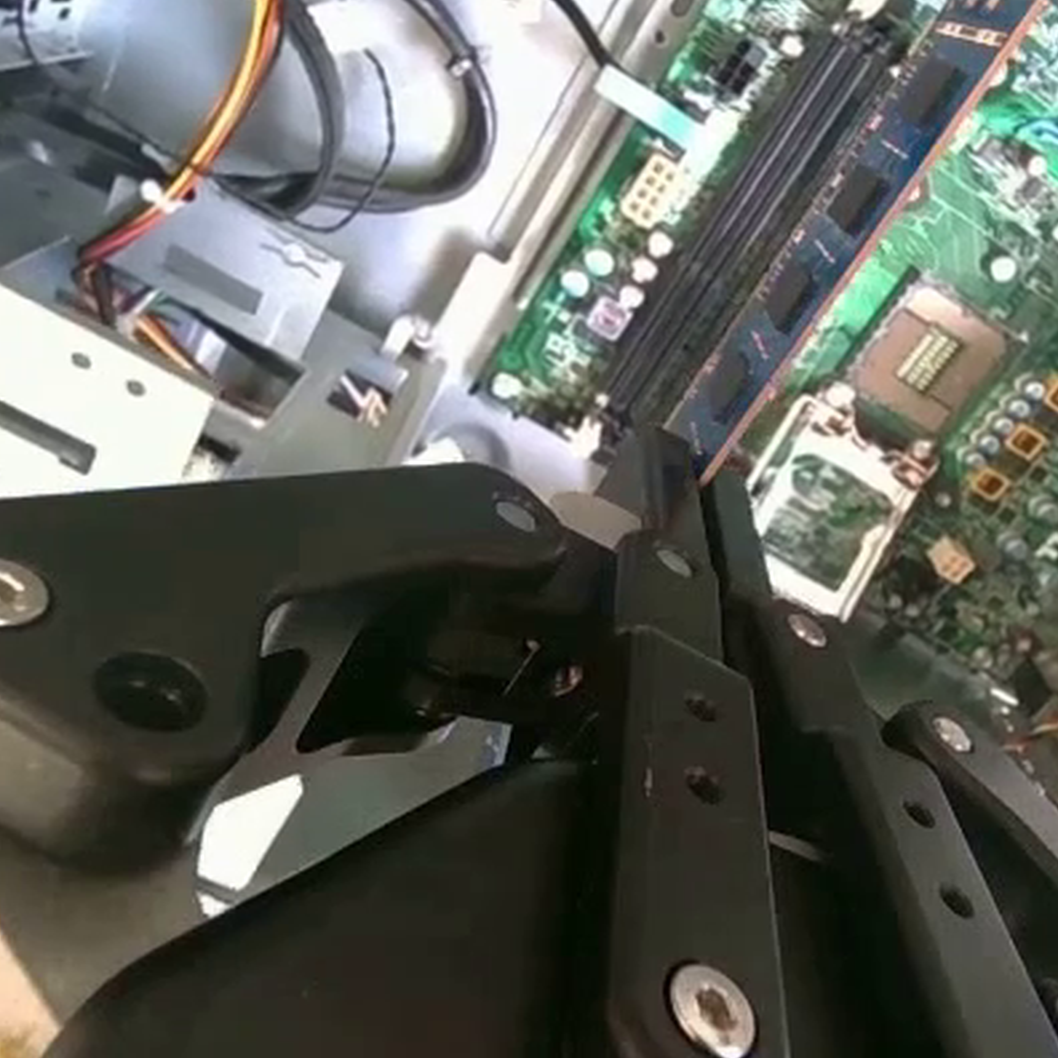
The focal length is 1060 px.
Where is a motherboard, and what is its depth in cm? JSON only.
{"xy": [1035, 396], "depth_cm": 34.1}
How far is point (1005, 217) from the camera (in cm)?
32.2
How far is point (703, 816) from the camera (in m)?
0.078
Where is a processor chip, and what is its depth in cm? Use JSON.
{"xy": [936, 354], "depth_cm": 34.1}
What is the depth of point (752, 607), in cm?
12.4
